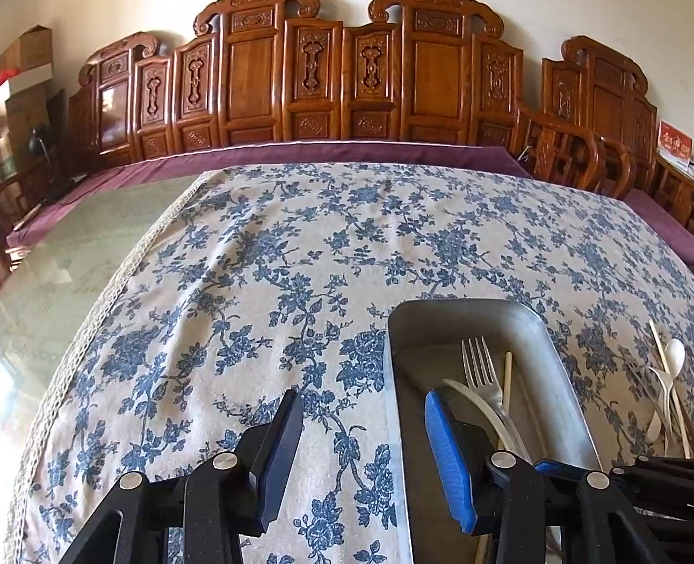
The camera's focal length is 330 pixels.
Depth estimate for pixel (464,209), please.
A) 47 cm
B) 25 cm
A
In this picture, how far from the camera is pixel (173,114)?
A) 114 cm
B) 229 cm
C) 459 cm
D) 921 cm
A
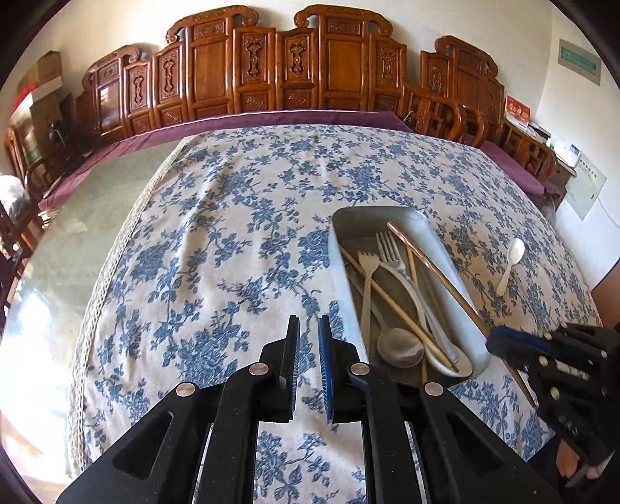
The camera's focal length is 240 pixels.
Depth estimate for pixel (276,70), please.
A) 41 cm
B) 61 cm
C) 27 cm
D) 91 cm
D
In this picture, how far from the camera is pixel (180,111)?
A) 97 cm
B) 62 cm
A
